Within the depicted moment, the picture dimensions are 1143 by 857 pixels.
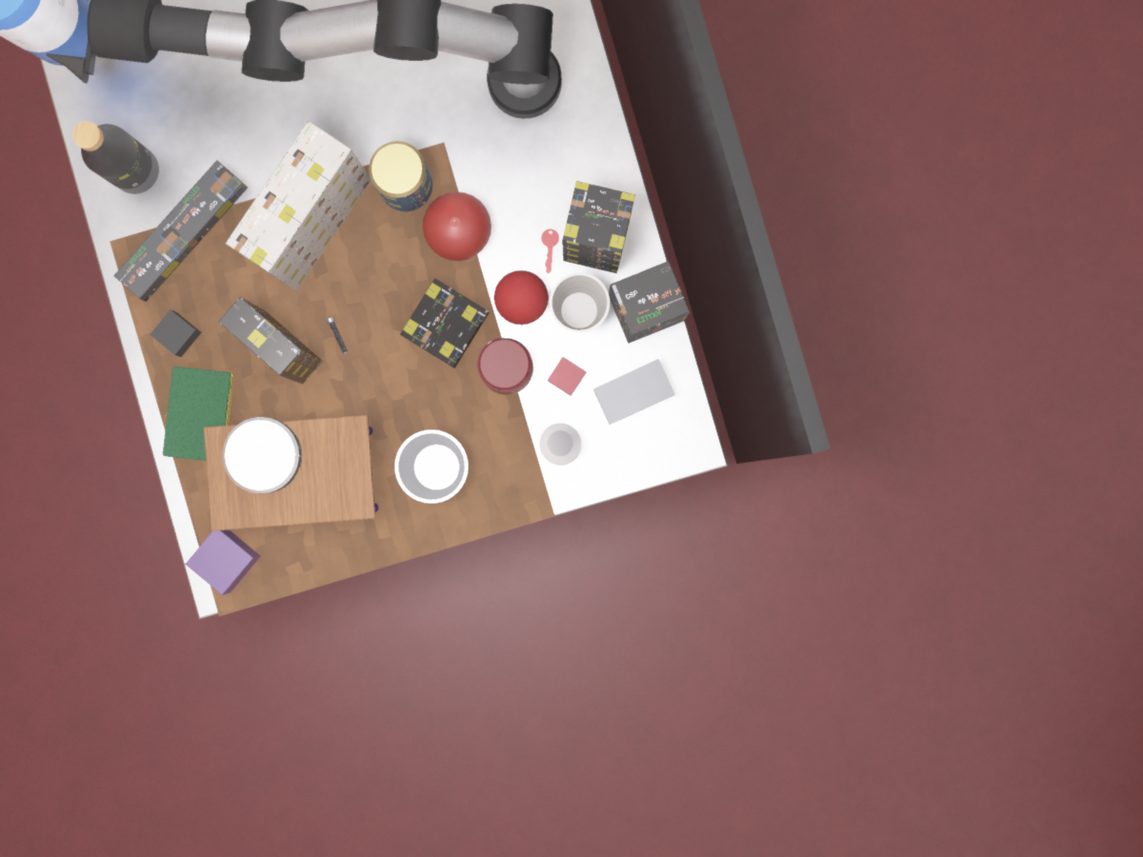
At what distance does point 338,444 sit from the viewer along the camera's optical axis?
83.89 inches

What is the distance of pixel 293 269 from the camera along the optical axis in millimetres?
2211

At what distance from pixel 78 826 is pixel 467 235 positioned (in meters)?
1.31

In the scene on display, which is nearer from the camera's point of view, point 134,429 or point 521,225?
point 521,225

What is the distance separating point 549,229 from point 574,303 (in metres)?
0.10

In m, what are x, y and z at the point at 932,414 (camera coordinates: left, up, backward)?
(-0.574, 0.022, -2.999)

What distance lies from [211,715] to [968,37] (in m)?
1.61

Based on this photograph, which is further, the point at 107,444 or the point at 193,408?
the point at 107,444

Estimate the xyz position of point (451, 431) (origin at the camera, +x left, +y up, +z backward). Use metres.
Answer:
(0.146, -0.004, -2.303)

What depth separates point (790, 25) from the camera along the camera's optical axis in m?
3.02

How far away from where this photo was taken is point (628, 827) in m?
2.98

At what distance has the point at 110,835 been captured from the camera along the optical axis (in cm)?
297.9

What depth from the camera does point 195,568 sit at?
2.24m

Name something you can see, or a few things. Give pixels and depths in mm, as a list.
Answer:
- ball (521, 297): 2242 mm
- sponge (195, 409): 2278 mm

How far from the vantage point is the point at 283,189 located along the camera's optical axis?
2.10m

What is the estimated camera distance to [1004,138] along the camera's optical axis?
3.01 meters

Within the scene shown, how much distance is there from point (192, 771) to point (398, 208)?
1139 millimetres

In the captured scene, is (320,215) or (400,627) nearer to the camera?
(320,215)
